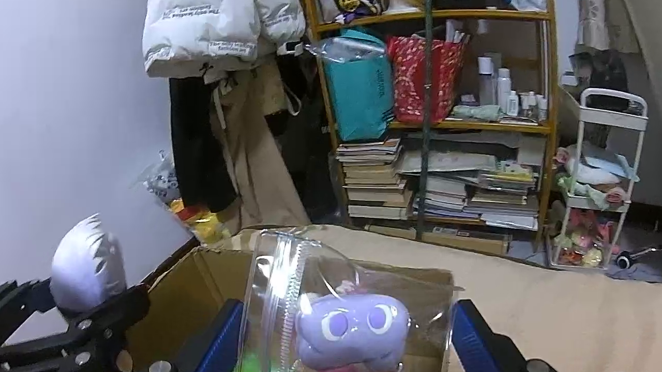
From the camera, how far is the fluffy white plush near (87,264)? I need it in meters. 0.119 m
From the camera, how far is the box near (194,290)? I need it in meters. 0.290 m
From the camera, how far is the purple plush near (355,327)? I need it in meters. 0.107 m
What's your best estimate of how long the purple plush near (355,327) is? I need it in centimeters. 4.0 cm
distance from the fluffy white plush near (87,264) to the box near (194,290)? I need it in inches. 7.1 in
